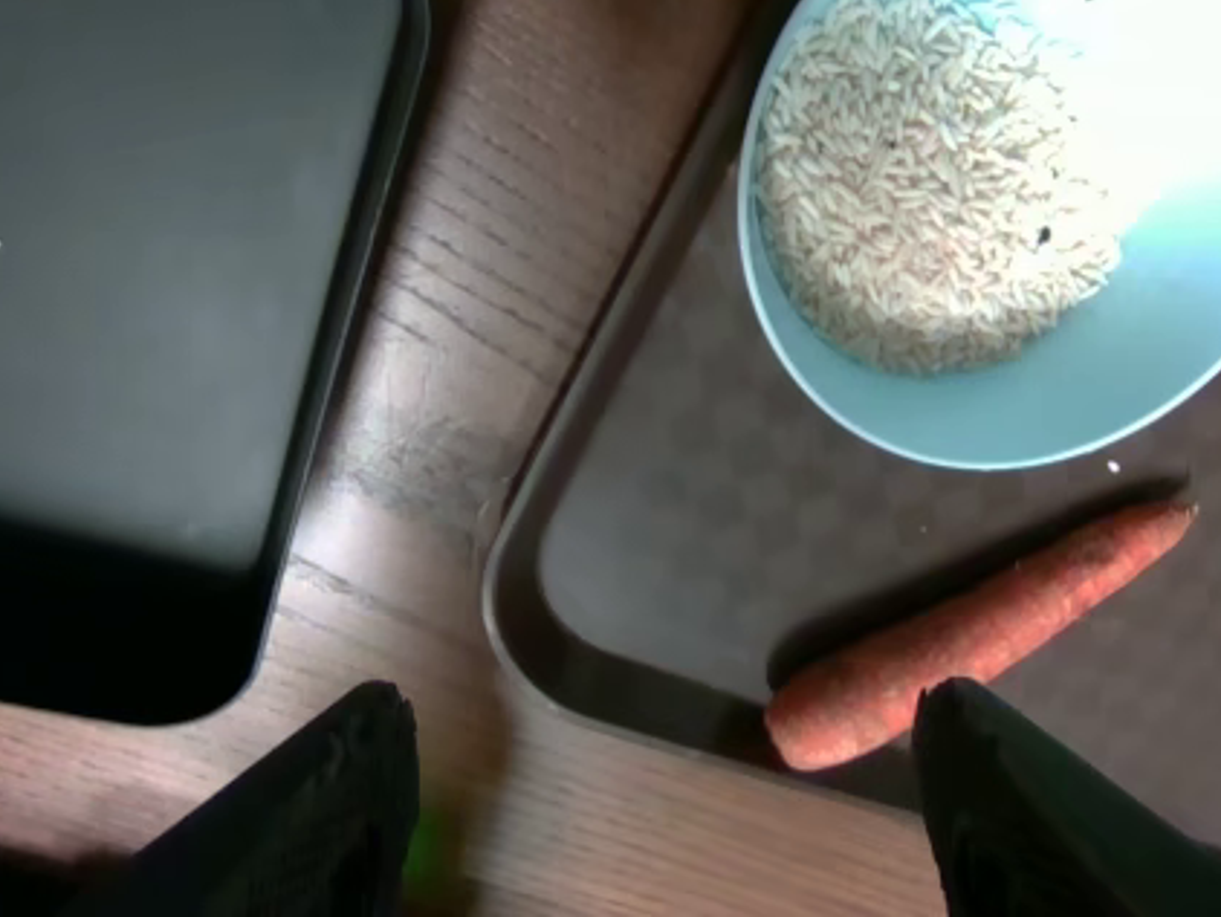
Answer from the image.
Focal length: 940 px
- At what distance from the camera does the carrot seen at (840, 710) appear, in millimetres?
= 254
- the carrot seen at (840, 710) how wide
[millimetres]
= 22
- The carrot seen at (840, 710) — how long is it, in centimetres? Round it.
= 13
